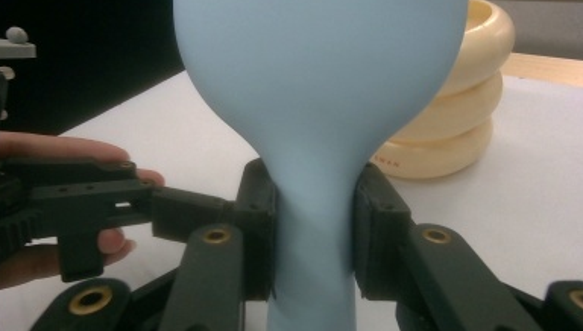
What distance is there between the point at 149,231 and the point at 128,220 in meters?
0.114

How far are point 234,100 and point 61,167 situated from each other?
11.8 centimetres

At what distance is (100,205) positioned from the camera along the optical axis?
0.134 m

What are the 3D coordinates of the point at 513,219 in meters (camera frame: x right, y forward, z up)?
(0.133, 0.202, -0.032)

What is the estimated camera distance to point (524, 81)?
30.9 centimetres

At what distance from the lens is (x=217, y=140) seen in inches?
12.80

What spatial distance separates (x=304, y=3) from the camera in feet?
0.216

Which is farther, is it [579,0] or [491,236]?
[579,0]

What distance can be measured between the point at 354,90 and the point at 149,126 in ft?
1.151

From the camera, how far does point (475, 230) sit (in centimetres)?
20.1

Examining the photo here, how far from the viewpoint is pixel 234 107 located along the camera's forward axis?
78 mm

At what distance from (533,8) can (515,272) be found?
96.16 inches

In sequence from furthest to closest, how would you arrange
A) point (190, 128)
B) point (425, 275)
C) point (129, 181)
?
point (190, 128) > point (129, 181) > point (425, 275)

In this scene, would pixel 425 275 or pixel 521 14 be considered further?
pixel 521 14

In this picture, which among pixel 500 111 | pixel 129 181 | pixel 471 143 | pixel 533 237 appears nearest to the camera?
pixel 129 181

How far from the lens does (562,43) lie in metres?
1.681

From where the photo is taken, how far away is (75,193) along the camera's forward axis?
0.130 metres

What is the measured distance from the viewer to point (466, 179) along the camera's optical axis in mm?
231

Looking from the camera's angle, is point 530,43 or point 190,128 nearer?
point 190,128

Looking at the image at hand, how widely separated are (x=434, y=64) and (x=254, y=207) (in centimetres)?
5.3

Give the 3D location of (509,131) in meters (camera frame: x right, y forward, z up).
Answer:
(0.169, 0.261, 0.027)

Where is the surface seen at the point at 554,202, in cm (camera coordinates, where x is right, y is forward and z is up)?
(16.0, 20.6, -2.3)

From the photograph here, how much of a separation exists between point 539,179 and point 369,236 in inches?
8.09
